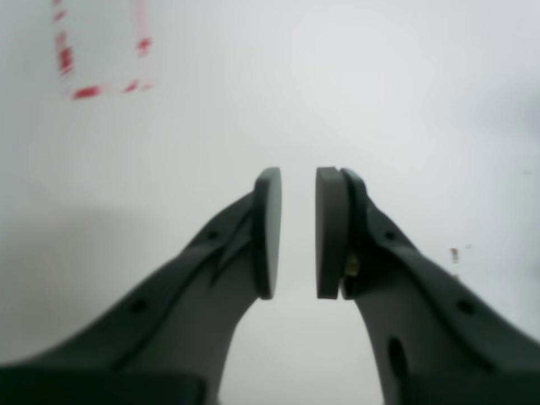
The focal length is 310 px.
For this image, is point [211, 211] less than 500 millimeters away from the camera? yes
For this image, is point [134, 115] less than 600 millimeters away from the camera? yes
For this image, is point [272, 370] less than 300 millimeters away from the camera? yes
